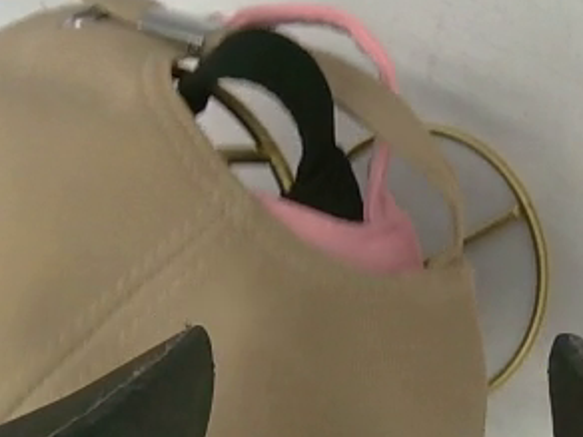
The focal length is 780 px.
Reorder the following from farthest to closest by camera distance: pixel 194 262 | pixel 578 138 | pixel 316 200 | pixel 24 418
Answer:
pixel 578 138
pixel 316 200
pixel 194 262
pixel 24 418

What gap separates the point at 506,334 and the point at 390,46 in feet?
0.51

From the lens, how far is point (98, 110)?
189mm

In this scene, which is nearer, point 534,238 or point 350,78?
point 350,78

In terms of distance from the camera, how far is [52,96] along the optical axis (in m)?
0.20

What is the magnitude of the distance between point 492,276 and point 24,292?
0.24 m

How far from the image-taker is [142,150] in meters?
0.18

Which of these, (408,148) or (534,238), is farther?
(534,238)

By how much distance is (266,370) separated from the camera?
0.604 feet

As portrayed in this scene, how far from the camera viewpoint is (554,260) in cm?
34.2

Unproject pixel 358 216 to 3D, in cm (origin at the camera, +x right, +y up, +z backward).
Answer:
(1.8, 0.0, -20.8)

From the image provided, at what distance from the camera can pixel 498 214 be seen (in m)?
0.36

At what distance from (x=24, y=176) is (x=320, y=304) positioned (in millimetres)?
73

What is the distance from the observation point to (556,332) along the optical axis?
34.2cm

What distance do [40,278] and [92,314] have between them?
0.01m

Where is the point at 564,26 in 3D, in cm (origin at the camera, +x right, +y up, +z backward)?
(12.0, 8.5, -33.7)

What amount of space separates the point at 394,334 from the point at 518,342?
177 mm

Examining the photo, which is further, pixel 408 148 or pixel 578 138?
pixel 578 138

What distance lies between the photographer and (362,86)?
0.693 feet

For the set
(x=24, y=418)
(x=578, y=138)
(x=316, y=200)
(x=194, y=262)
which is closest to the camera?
(x=24, y=418)

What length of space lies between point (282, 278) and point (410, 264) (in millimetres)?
45

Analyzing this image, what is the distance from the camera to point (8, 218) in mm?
186

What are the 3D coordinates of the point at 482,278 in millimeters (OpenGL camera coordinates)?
(91, -29, -366)
